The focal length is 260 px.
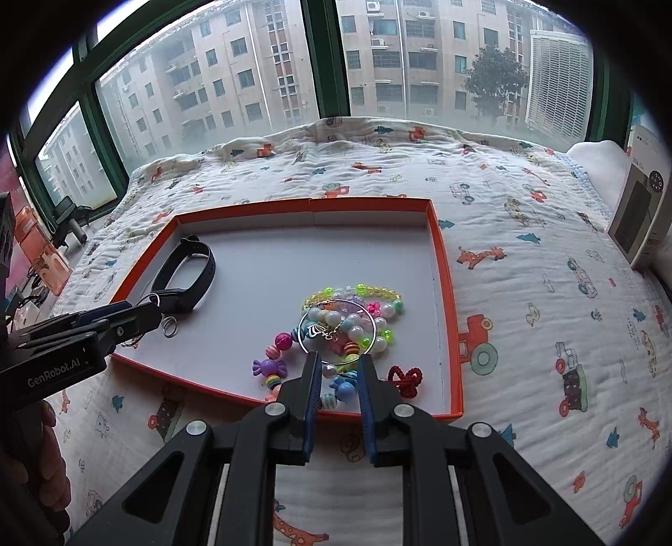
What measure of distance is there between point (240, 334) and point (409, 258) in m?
0.15

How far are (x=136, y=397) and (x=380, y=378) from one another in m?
0.19

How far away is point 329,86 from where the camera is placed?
1.119ft

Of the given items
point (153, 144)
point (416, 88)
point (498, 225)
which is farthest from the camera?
point (153, 144)

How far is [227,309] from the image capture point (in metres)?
0.20

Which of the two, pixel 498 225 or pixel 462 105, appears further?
pixel 462 105

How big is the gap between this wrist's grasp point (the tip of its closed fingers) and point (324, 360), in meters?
0.03

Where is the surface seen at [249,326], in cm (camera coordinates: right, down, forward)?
(-6.6, 2.7, 18.6)

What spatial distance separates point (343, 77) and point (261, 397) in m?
0.48

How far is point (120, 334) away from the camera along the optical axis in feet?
0.37

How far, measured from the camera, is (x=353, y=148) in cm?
37.1

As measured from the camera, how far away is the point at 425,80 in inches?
13.07

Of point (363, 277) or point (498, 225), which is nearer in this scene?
point (363, 277)

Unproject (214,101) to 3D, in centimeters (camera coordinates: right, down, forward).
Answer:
(-25.3, -38.9, 37.9)

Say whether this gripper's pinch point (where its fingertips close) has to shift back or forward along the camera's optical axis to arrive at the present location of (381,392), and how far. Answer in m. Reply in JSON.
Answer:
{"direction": "back", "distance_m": 0.036}

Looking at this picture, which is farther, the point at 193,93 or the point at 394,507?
the point at 193,93

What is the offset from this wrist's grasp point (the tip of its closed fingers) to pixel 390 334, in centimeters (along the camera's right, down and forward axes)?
(3.3, -0.8, 3.2)

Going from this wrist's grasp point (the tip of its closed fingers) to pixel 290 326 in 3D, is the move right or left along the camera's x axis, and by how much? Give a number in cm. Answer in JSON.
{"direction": "left", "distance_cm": 3.5}

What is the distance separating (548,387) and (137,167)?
0.87 meters

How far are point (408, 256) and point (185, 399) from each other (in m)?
0.21

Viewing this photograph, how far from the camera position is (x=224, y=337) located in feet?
0.59

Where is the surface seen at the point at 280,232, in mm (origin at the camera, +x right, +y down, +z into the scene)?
(-59, -61, 259)

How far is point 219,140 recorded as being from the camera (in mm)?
450

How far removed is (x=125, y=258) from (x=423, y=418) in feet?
1.39

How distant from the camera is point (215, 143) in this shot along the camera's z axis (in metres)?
0.45

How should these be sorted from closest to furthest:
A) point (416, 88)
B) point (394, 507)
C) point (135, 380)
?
1. point (394, 507)
2. point (135, 380)
3. point (416, 88)

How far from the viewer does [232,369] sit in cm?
16.3
